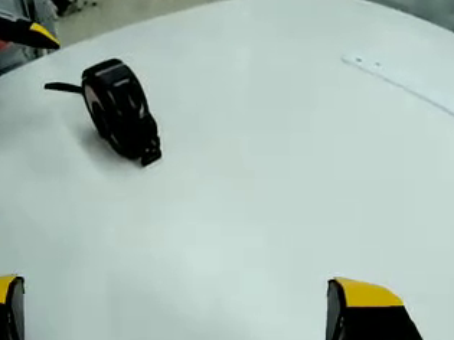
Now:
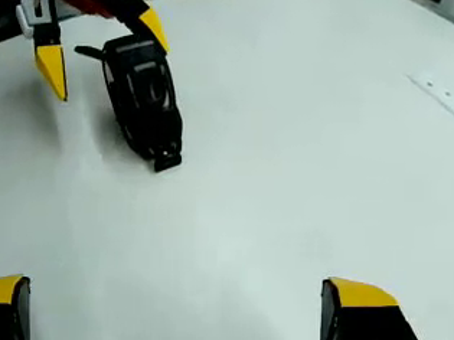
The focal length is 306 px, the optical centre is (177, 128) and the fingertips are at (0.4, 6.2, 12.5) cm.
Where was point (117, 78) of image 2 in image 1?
[100, 95]
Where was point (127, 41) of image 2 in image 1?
[104, 66]
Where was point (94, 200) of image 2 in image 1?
[88, 201]
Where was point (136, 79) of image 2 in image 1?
[116, 93]
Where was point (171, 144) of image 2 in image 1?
[151, 142]
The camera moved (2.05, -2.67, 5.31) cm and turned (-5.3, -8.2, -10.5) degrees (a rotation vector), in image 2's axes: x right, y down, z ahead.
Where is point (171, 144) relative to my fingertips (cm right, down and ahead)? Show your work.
Match in image 1: (151, 142)
Lens distortion: small
Without the rotation = (151, 142) rotated by (5.3, 8.2, 10.5) degrees = (195, 113)
Parallax in y = 113 - 144 = -31 px
Pixels from centre = 113 - 128 = -15 px
Depth = (focal length * move down - pixels from centre * move ahead) / parallax = (306 * (-2.67) - (-15) * 5.31) / (-31) = (-817.02 - (-79.65)) / (-31) = -737.37 / (-31) = 23.8 cm
Right of the camera = (x - centre x) * depth / focal length = (171 - 177) * 23.8 / 306 = -0.5 cm
Down from the camera = (y - centre y) * depth / focal length = (144 - 128) * 23.8 / 306 = 1.2 cm
From the fingertips = (right, down, depth) - fingertips = (-0.5, 1.2, 23.8) - (0.4, 6.2, 12.5) = (-0.9, -5.0, 11.3) cm
Between the fingers? no
